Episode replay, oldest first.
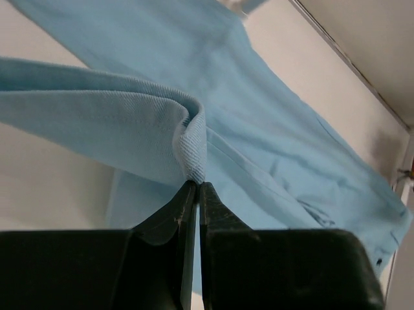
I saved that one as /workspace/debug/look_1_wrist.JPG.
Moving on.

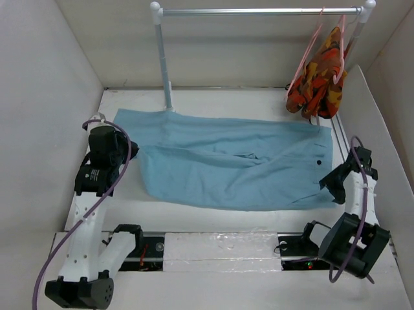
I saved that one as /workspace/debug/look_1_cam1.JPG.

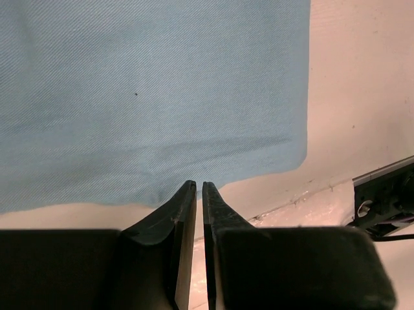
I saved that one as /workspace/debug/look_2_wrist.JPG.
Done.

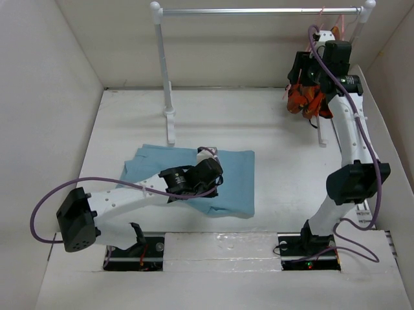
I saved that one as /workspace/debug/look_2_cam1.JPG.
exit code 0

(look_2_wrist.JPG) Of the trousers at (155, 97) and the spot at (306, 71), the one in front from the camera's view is the trousers at (155, 97).
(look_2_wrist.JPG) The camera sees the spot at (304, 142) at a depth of 29.8 centimeters.
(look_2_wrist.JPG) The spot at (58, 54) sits 19.3 centimeters from the camera.
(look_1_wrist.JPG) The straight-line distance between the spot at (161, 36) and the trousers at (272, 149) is 28.3 centimeters.
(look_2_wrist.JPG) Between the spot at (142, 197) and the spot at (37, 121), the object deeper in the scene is the spot at (142, 197).
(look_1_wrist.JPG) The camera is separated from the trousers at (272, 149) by 50.0 centimeters.
